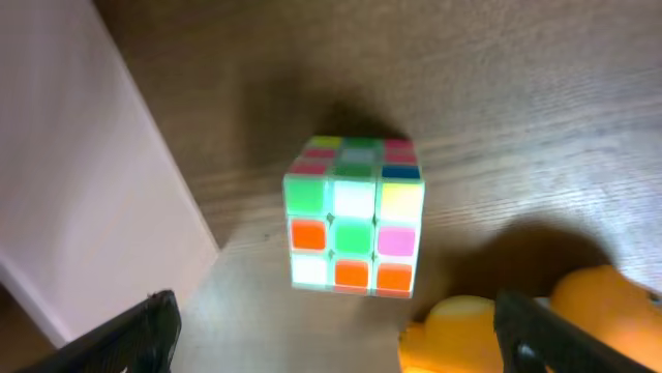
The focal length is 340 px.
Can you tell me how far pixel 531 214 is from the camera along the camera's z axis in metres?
0.186

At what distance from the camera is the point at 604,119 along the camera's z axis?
0.161 meters

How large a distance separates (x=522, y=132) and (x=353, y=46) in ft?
0.315

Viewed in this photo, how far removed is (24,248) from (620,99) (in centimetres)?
25.8

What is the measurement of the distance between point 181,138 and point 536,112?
0.193 meters

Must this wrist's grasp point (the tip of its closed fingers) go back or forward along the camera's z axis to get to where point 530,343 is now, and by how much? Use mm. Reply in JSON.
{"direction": "back", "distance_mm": 24}

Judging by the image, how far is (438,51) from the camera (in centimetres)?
16.0

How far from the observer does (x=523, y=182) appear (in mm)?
180

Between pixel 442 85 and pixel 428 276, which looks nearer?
pixel 442 85

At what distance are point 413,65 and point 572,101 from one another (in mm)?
78

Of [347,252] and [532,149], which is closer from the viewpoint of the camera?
[347,252]

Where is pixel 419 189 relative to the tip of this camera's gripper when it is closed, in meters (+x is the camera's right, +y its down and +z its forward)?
(0.036, -0.033, 0.036)

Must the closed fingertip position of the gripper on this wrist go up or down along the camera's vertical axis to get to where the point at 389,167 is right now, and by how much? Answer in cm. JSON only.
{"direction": "up", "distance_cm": 4.2}

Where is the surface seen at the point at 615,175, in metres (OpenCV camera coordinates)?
(0.148, -0.005, 0.171)

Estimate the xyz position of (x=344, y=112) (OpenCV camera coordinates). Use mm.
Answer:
(9, -39, 178)

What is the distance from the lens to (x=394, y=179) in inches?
5.22

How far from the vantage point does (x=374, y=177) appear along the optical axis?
0.134m

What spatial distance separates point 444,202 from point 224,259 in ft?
0.488

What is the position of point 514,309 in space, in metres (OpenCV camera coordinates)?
(0.042, 0.028, 0.076)

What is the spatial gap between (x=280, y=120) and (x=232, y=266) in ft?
0.365

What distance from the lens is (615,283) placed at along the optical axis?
6.59 inches

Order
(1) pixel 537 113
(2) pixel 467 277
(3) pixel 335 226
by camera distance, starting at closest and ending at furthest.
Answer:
1. (3) pixel 335 226
2. (1) pixel 537 113
3. (2) pixel 467 277

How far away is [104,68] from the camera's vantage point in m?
0.176

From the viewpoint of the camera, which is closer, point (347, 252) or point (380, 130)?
point (347, 252)

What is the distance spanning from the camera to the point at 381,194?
13.4 centimetres

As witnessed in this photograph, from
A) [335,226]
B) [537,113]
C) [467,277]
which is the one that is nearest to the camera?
[335,226]

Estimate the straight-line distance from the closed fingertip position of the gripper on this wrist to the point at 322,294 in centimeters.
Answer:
14.3
